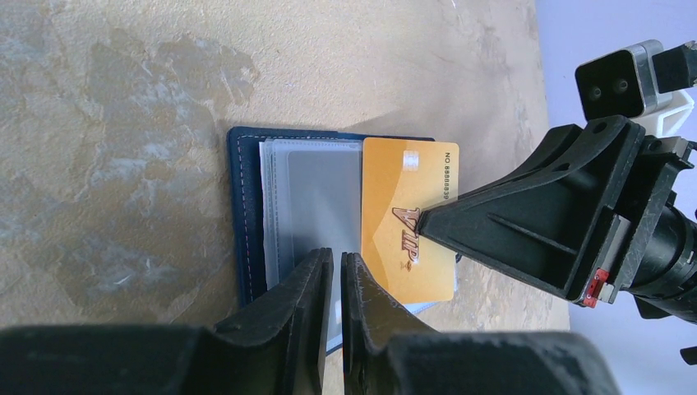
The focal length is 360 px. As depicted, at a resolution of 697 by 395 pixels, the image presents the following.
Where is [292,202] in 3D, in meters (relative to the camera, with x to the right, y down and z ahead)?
(-0.025, 0.002, 0.147)

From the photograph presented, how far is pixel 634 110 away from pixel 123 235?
0.271 meters

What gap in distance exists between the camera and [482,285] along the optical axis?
318mm

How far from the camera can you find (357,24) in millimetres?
195

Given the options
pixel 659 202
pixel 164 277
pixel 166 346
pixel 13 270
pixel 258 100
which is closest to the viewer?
pixel 166 346

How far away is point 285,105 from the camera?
15.6 centimetres

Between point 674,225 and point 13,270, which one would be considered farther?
point 674,225

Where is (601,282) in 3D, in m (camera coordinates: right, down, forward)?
(0.124, 0.042, 0.175)

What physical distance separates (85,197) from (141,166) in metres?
0.018

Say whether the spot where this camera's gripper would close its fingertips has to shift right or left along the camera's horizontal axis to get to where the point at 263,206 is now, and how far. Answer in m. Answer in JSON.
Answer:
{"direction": "left", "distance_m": 0.027}

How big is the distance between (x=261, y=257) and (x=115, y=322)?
1.97 inches

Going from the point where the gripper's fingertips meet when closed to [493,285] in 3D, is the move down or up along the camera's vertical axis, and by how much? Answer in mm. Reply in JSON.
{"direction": "down", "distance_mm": 57}

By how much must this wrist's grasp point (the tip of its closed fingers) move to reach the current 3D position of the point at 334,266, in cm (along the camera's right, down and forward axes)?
(-0.1, 0.7, 1.8)

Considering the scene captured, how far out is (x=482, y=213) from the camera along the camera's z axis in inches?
7.31

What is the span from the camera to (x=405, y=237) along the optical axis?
185 millimetres

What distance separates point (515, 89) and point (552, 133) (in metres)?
0.213

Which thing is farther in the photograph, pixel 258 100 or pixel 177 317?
pixel 258 100

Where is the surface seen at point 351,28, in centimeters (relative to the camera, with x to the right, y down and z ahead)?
(-0.1, -9.2, 19.1)

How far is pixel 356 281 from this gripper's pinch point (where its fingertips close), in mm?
45

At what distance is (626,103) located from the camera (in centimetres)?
21.6

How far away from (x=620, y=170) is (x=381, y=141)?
0.411ft

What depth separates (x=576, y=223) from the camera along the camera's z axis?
18.6cm

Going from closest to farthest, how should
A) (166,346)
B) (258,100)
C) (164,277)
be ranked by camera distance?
(166,346) → (164,277) → (258,100)

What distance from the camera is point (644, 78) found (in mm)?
204

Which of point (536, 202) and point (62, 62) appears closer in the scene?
point (62, 62)

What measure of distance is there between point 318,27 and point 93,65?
0.334 ft

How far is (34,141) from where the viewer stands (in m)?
0.092
